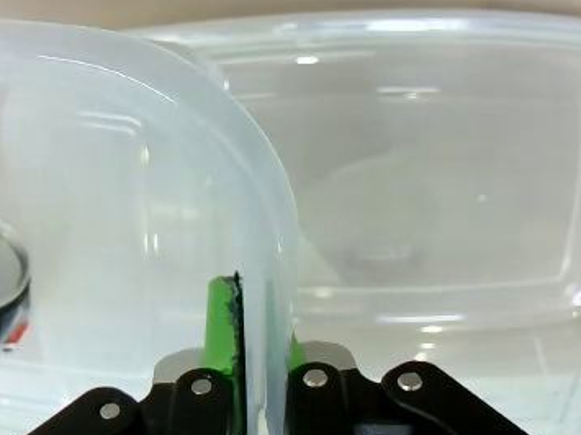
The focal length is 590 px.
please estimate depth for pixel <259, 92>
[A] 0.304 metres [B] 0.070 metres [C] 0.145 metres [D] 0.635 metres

[A] 0.304 metres

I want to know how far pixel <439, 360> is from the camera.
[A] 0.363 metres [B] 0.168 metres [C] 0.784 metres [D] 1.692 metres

[A] 0.363 metres

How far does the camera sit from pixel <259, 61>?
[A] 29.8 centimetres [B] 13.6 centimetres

[A] 29.8 centimetres

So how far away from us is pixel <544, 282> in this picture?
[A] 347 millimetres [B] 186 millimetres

[A] 347 millimetres

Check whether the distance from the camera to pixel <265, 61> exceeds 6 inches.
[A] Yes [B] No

[A] Yes

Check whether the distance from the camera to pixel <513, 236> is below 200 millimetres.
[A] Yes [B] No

[B] No

